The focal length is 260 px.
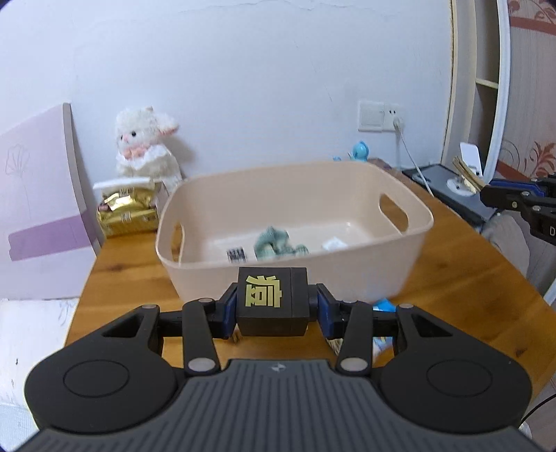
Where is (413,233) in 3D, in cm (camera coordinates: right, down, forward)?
(13.1, 0.4, 23.2)

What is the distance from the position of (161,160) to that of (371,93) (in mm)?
600

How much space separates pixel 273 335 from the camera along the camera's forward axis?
14.0 cm

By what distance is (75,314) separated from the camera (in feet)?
0.956

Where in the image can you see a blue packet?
[384, 306]

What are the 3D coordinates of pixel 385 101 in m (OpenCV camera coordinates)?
(0.325, -0.388, 0.678)

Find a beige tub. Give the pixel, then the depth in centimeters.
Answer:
(295, 223), 43.7 centimeters

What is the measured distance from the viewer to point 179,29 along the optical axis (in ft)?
1.475

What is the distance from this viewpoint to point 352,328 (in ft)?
0.264

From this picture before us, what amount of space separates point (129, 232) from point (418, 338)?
51.7 cm

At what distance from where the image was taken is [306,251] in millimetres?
378

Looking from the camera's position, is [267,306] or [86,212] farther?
[86,212]

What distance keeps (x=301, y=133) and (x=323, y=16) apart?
34.8 cm

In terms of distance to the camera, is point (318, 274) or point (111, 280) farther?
point (111, 280)

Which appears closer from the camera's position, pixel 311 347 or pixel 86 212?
pixel 311 347

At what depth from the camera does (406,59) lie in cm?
61.1

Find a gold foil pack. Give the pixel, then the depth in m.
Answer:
(127, 212), 0.440 m

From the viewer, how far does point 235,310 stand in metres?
0.127

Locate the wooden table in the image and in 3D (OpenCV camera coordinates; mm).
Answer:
(469,278), at (303, 79, 327)

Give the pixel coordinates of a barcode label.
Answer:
[236, 256]

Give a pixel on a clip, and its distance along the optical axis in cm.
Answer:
(467,174), 18.2 cm

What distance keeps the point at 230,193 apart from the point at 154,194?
0.184 meters

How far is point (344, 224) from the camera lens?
444 mm
